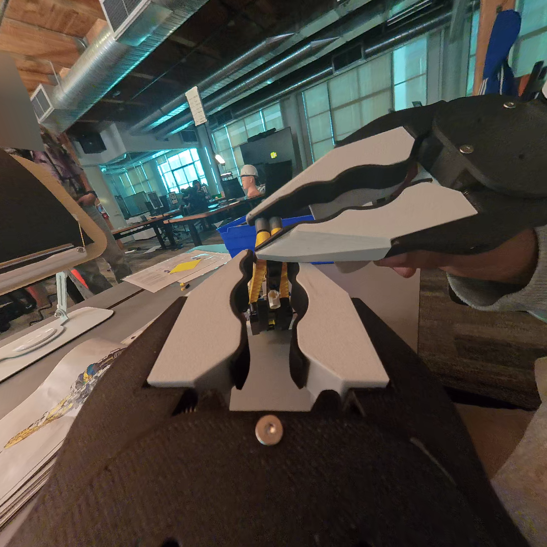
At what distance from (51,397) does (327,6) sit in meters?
5.240

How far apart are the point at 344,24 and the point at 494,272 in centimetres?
568.7

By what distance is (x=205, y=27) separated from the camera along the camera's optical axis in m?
3.506

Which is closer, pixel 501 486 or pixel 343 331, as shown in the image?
pixel 343 331

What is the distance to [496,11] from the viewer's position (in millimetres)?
1712

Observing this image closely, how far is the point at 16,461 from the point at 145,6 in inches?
137.68

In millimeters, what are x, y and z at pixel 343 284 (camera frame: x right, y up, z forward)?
(108, -17, 355)

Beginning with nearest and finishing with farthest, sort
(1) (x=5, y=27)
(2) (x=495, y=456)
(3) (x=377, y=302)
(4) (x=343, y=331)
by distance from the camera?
1. (4) (x=343, y=331)
2. (2) (x=495, y=456)
3. (3) (x=377, y=302)
4. (1) (x=5, y=27)

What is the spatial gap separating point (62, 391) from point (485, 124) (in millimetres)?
421

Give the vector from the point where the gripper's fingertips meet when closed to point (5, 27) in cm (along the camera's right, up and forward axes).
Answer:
(-336.1, 306.5, 272.3)

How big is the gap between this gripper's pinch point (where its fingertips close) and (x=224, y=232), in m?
0.385

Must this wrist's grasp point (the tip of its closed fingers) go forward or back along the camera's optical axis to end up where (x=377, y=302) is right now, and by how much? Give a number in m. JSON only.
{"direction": "forward", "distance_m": 0.142}

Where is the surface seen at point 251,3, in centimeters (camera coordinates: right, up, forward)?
(-31.1, 386.0, 327.8)

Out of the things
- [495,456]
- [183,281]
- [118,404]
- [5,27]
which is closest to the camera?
[118,404]

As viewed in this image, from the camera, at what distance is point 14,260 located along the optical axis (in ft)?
1.144

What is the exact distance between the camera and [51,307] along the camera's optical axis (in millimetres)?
2881

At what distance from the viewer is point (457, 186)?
0.114 m

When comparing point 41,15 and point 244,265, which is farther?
point 41,15

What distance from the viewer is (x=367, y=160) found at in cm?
12.2

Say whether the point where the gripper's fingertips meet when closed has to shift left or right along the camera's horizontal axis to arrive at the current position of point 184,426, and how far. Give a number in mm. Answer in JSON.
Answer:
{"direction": "left", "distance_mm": 20}

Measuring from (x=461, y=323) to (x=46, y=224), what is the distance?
1569 millimetres

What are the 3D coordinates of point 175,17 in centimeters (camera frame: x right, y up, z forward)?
(-104.1, 270.5, 242.8)

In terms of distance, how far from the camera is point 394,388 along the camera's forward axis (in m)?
0.063

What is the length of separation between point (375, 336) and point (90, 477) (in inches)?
3.16

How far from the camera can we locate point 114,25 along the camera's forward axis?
94.37 inches

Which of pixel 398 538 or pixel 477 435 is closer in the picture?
pixel 398 538

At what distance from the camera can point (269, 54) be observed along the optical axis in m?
4.149
